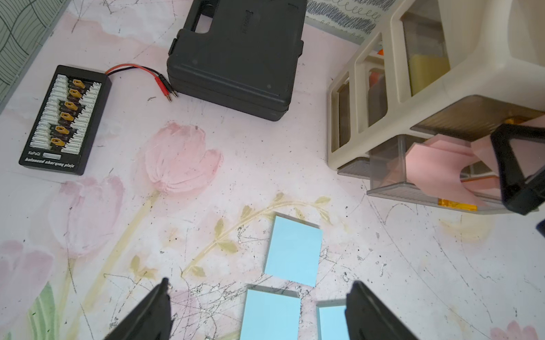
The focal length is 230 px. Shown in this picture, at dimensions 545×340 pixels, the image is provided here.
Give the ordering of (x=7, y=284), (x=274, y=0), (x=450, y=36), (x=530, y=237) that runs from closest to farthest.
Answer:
1. (x=450, y=36)
2. (x=7, y=284)
3. (x=274, y=0)
4. (x=530, y=237)

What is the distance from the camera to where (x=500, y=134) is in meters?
0.216

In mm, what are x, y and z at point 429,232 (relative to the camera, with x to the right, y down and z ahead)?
(272, 102, 424)

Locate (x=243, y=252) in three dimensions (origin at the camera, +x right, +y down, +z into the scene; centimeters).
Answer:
(-4.2, 11.0, 33.4)

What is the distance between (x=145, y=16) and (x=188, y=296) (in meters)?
0.431

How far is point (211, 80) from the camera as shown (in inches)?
12.74

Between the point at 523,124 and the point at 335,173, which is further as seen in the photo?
the point at 335,173

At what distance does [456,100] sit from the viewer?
0.673 feet

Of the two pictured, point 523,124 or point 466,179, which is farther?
point 466,179

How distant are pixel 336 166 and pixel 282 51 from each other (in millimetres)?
193

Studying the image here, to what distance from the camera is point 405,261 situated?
1.304ft

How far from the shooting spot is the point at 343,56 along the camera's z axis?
1.579 ft

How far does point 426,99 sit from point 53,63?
19.36 inches

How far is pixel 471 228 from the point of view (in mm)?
450

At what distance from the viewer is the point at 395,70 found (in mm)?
265

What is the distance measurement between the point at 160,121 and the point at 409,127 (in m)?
0.333

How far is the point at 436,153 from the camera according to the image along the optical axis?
263 mm

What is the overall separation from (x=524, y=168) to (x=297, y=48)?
30.2cm

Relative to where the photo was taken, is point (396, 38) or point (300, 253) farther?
point (300, 253)

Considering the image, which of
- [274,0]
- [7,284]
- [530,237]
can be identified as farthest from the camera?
[530,237]

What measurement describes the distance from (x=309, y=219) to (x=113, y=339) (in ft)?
1.067

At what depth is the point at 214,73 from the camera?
1.055ft

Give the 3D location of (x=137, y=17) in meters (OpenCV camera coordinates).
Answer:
(-0.235, -0.248, 0.384)
